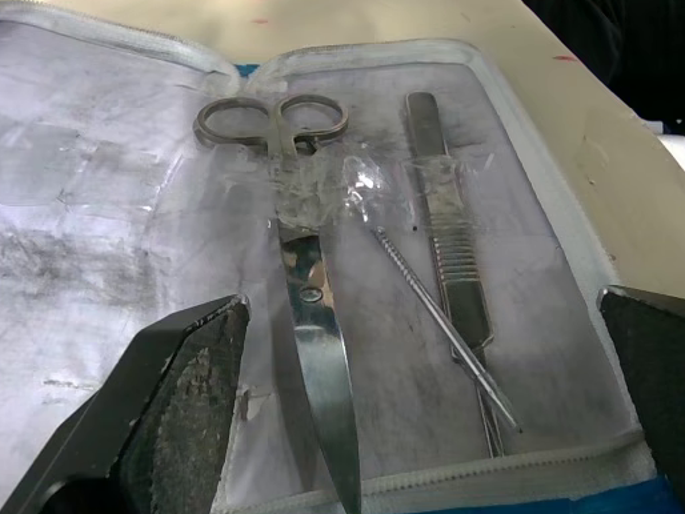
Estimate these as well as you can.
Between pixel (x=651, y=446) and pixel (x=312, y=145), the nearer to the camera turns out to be pixel (x=651, y=446).
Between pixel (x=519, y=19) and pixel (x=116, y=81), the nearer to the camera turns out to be pixel (x=116, y=81).
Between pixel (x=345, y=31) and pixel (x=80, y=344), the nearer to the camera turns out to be pixel (x=80, y=344).
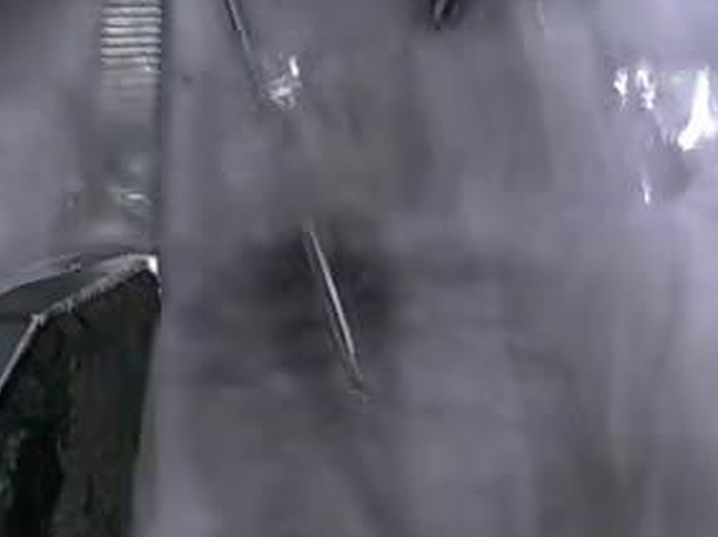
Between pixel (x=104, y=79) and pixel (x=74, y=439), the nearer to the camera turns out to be pixel (x=74, y=439).
